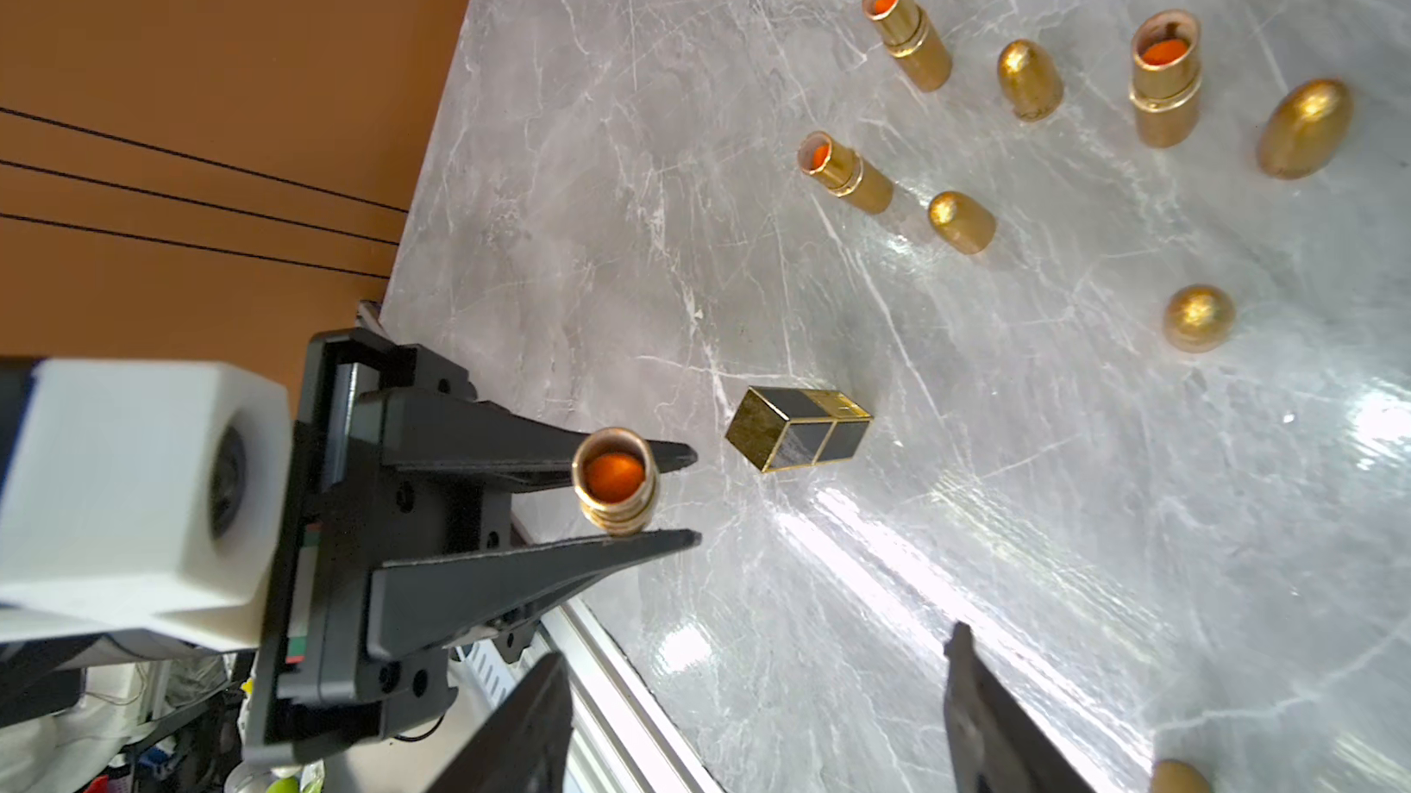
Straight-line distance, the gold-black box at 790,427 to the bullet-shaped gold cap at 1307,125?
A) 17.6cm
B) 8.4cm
A
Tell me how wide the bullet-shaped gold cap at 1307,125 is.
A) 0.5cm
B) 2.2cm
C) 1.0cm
B
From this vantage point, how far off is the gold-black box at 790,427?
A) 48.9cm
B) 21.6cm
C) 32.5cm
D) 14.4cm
B
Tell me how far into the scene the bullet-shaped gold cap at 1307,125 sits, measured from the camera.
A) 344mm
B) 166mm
B
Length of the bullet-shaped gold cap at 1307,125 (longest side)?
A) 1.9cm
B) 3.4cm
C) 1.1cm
B
